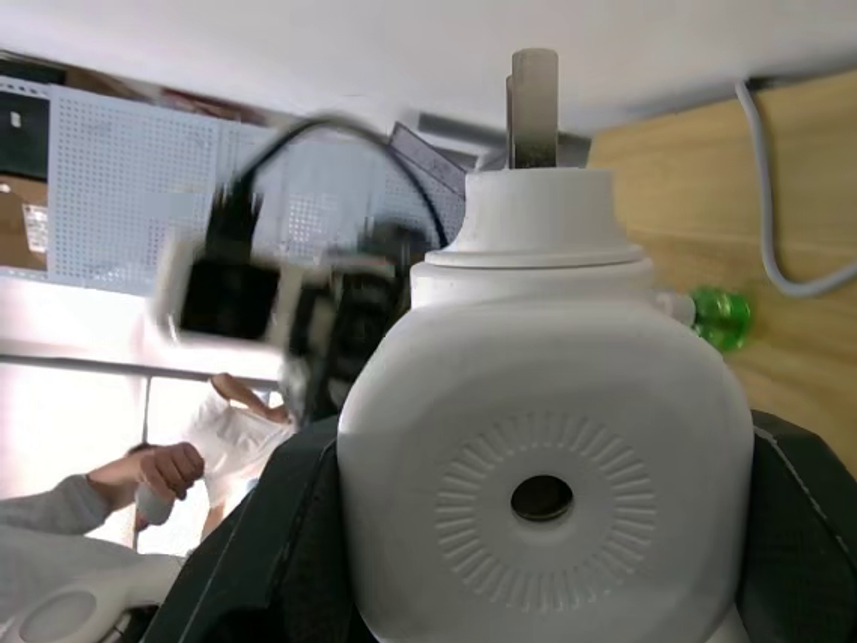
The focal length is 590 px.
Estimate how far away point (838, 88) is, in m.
0.333
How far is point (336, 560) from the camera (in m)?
0.079
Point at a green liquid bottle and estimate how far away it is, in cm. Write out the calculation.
Position in the image: (725, 319)
Endpoints: (695, 319), (750, 319)
Size in pixels = 750 - 695 = 55 px
Physical size: about 3.6 cm
Distance = focal length * physical size / size in pixels = 590 * 3.6 / 55 = 38.6 cm
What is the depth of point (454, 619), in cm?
8.2
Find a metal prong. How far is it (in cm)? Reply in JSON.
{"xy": [533, 82], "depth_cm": 8.2}
